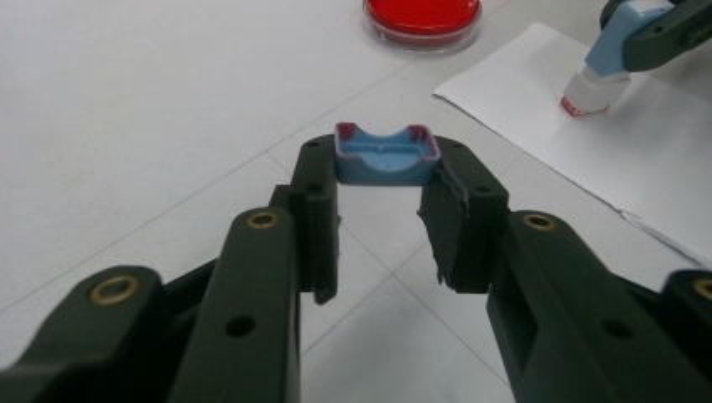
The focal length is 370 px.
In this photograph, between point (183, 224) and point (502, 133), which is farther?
point (502, 133)

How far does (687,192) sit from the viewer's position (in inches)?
6.70

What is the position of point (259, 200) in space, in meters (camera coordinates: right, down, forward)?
(-0.046, -0.001, 0.172)

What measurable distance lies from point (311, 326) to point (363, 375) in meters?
0.03

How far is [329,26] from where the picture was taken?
0.839ft

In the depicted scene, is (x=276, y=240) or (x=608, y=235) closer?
(x=276, y=240)

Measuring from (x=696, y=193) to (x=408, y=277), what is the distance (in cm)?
14.4

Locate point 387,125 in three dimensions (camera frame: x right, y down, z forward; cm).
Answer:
(1.7, -4.2, 19.9)

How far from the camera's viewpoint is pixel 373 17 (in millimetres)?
236

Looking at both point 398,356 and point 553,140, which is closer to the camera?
point 398,356

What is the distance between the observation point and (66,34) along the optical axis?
254 millimetres

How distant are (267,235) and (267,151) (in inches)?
4.94

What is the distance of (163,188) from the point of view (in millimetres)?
177

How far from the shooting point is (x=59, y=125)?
0.20 metres

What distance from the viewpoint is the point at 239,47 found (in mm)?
242

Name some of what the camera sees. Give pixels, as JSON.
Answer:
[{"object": "blue cap", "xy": [387, 153]}]

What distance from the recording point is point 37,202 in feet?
0.56

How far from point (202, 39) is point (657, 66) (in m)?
0.26
